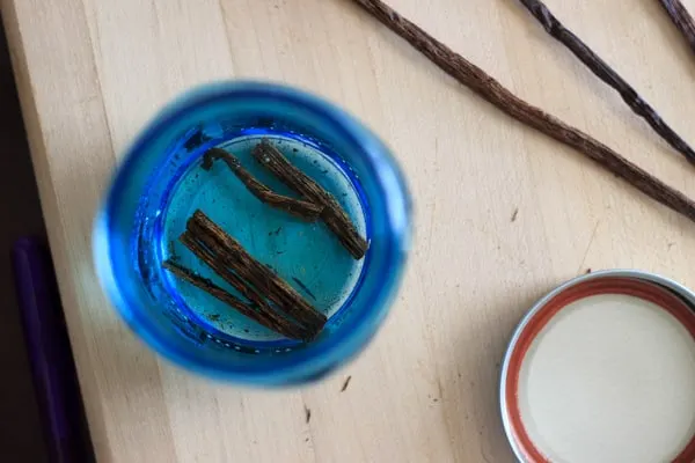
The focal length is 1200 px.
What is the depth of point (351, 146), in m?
0.295
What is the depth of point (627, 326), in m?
0.309
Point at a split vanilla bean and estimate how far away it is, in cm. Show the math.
Position in the image: (236, 302)
Edges: (163, 263), (304, 337)
Size in the image = sqrt((304 - 163)^2 + (337 - 263)^2) = 159 px
Physical size ≈ 3.9 cm
Depth = focal length * physical size / size in the image = 1200 * 3.9 / 159 = 29.4 cm
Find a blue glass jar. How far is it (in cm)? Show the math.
Position in the image: (184, 185)
Edges: (94, 234), (409, 227)
Size in the image = sqrt((409 - 94)^2 + (234 - 227)^2) = 315 px
Physical size ≈ 7.8 cm
Depth = focal length * physical size / size in the image = 1200 * 7.8 / 315 = 29.7 cm
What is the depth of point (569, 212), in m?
0.315
